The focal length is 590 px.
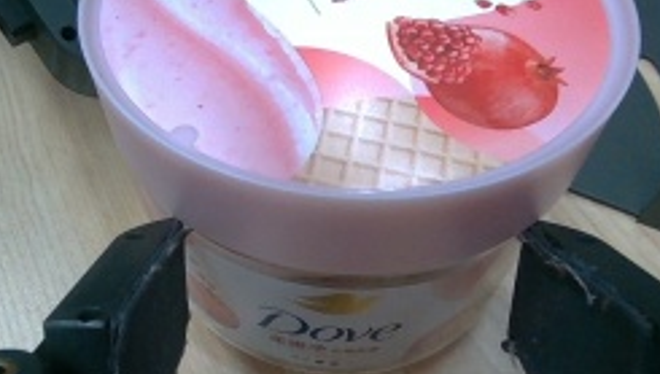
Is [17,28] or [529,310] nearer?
[529,310]

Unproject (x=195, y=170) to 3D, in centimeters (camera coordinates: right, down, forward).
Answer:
(-1.7, -0.2, 7.5)

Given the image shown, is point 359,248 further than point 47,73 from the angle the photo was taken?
No

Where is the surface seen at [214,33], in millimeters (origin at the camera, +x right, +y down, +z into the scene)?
(-17, -22, 87)

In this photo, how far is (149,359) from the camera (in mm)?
73

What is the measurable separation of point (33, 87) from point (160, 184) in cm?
14.2

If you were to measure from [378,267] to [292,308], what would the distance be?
0.73 inches

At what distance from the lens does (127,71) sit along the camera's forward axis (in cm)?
8.2

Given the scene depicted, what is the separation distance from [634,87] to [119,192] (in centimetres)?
17.7

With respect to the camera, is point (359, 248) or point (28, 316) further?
point (28, 316)

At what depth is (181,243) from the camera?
8.6cm

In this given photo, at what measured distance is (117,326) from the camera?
0.063 metres

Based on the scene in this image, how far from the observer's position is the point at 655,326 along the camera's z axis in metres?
0.068

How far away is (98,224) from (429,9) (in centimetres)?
11.7

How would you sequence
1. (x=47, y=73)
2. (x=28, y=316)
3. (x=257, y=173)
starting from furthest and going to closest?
(x=47, y=73) > (x=28, y=316) > (x=257, y=173)

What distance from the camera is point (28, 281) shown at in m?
0.153

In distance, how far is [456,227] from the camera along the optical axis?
7.8 centimetres

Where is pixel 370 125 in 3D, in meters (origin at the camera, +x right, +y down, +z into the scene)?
(0.005, -0.008, 0.080)

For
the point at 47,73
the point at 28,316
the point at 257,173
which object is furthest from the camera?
the point at 47,73

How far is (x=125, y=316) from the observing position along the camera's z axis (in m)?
0.064

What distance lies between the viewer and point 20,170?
6.95 inches

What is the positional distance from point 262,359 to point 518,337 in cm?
5.9

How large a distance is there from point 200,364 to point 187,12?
89 millimetres
